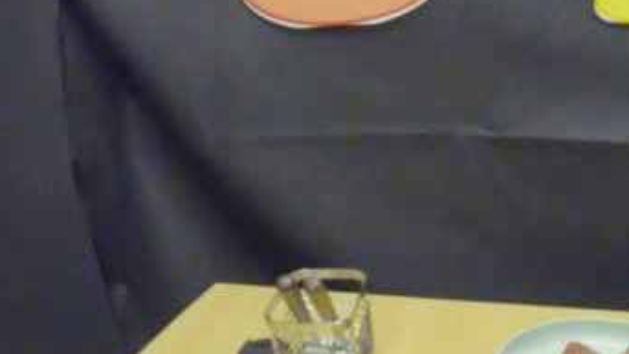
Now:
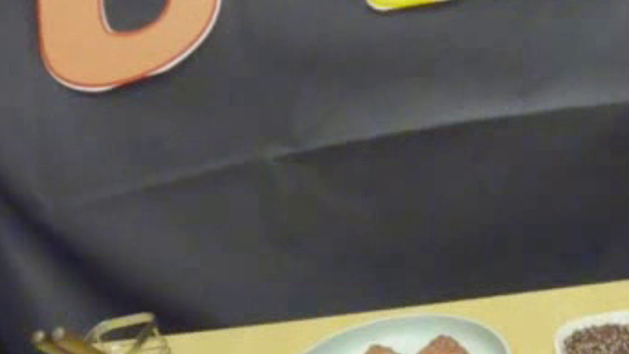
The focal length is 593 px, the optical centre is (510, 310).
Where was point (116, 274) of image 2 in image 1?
[265, 216]
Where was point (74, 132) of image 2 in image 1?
[254, 63]
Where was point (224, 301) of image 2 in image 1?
[377, 269]
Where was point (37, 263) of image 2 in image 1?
[168, 192]
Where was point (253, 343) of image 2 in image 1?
[428, 318]
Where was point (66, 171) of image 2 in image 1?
[234, 103]
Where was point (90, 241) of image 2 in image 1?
[242, 181]
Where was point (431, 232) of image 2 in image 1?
[606, 241]
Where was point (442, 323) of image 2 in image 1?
out of view
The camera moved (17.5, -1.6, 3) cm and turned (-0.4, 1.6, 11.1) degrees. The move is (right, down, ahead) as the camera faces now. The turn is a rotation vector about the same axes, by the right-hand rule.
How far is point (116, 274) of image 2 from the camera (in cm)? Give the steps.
Match in image 1: (265, 216)
Lens distortion: too large to triangulate
Estimated depth ~ 67.5 cm
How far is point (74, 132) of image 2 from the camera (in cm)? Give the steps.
Match in image 1: (254, 63)
Lens distortion: too large to triangulate
Estimated depth ~ 57.9 cm
